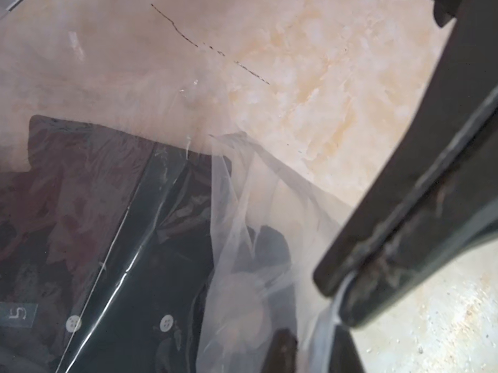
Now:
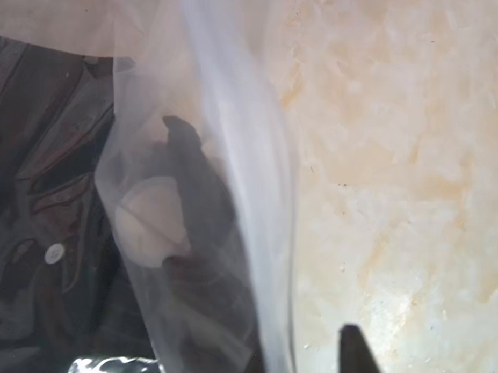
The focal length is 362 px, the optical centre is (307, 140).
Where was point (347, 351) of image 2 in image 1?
on the gripper
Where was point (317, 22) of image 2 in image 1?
[364, 55]
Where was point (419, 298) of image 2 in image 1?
[474, 308]
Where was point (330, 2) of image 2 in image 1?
[375, 34]
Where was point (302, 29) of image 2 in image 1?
[351, 63]
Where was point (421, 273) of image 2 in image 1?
[475, 285]
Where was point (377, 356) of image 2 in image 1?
[434, 360]
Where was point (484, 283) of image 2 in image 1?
out of view
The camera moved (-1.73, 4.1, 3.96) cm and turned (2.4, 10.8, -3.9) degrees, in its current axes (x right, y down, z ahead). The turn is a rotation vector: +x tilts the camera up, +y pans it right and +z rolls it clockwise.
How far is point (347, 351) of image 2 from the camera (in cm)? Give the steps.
In image 1: it moves with the camera, so can't triangulate
Depth by eye ≈ 8.3 cm
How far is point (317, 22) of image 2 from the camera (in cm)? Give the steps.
In image 1: (364, 55)
Lens distortion: small, but non-square pixels can throw off triangulation
Depth by eye ≈ 35.2 cm
